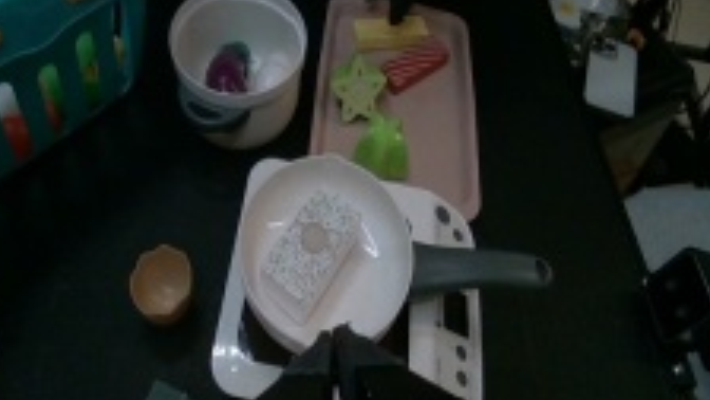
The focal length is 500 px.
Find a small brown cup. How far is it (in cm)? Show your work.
Location: (160, 280)
Edge pixels: (131, 274), (191, 294)
Size in the image = sqrt((191 - 131)^2 + (294 - 274)^2) = 63 px
Physical size: about 4.5 cm
Distance from the camera = focal length * physical size / size in the image = 500 * 4.5 / 63 = 35.7 cm
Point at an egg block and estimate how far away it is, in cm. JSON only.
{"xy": [378, 33], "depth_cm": 50.8}
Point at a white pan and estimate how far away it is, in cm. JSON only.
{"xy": [381, 268], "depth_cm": 33.4}
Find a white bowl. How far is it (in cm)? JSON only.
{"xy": [236, 58], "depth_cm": 46.2}
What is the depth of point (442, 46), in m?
0.510
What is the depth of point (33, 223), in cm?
39.8
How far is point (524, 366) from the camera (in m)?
0.374
